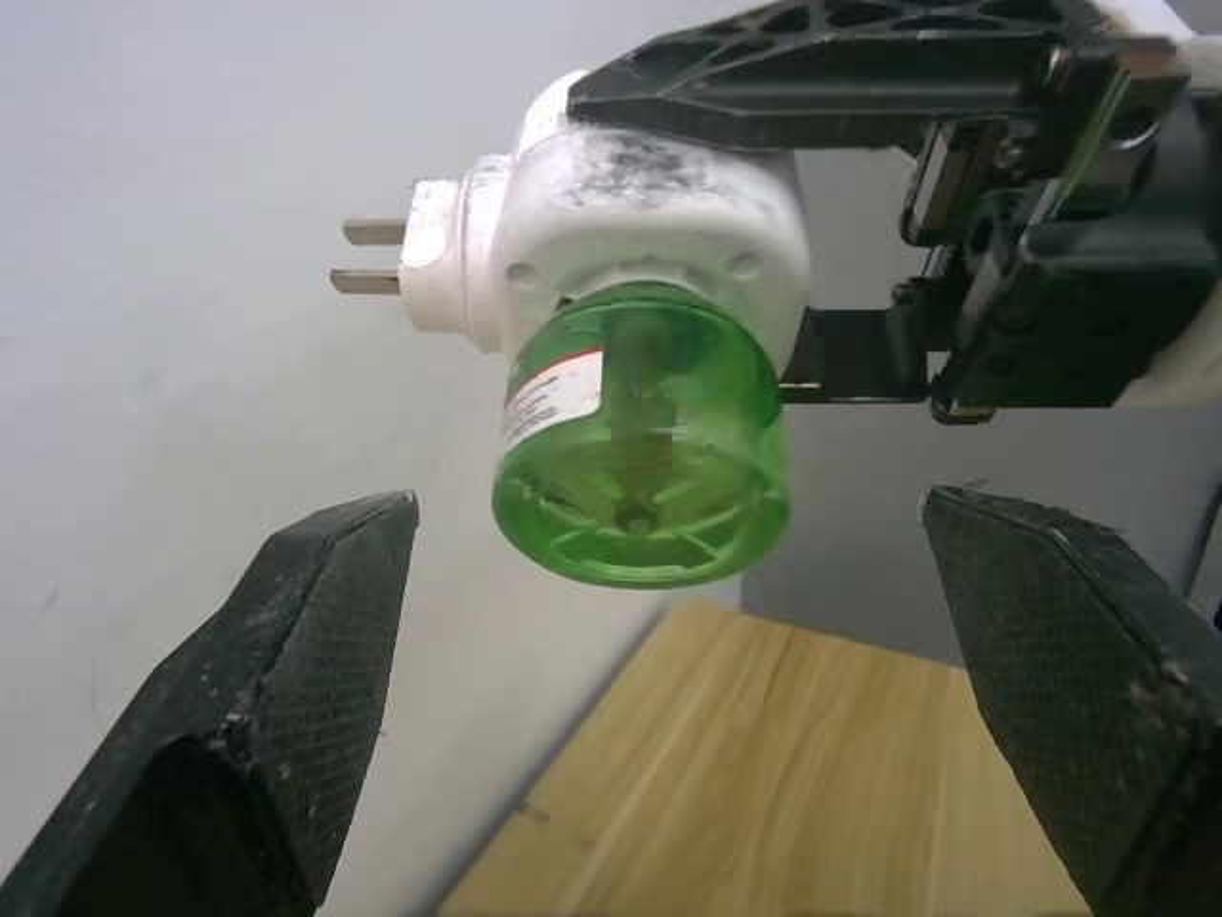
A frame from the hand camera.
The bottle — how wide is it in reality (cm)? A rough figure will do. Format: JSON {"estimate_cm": 4}
